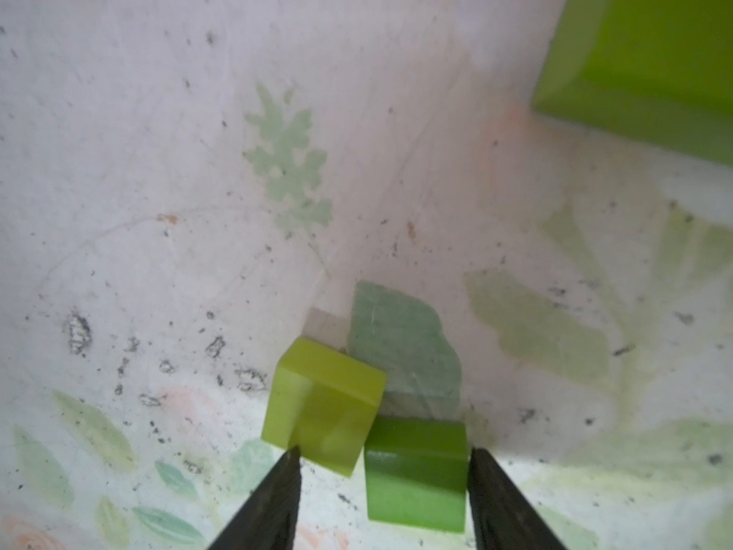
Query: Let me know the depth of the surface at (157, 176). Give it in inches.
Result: 3.7 inches.
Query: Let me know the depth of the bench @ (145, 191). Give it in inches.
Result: 3.8 inches.
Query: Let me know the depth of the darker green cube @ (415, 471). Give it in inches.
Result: 3.4 inches.
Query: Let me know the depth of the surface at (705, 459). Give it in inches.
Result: 3.1 inches.
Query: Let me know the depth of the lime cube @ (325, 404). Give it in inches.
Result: 3.4 inches.
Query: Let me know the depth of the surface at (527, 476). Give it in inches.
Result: 3.7 inches.
